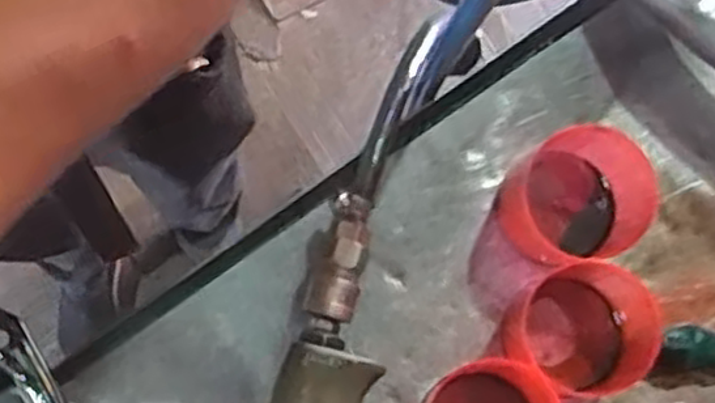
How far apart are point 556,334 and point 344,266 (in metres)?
0.132

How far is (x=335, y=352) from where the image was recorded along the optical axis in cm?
40.7

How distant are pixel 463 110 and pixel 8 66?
0.294m

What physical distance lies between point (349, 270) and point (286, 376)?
0.060 metres

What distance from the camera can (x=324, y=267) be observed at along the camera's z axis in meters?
0.426

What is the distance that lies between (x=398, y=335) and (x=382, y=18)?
1025mm

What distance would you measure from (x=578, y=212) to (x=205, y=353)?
8.57 inches

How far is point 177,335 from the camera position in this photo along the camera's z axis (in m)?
0.454

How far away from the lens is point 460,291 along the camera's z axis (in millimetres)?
475

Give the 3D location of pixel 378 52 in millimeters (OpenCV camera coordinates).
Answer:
(29, -225, 1400)

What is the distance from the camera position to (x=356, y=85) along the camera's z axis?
1.390m

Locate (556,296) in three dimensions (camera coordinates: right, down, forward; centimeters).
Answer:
(10.7, 5.3, 48.1)

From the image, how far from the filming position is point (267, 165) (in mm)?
1378

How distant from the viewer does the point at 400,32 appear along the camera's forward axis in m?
1.410

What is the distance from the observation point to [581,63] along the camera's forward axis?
495 millimetres

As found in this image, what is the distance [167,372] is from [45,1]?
254 millimetres

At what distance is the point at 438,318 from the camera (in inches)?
18.58

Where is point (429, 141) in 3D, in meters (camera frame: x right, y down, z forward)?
(0.037, -0.030, 0.477)
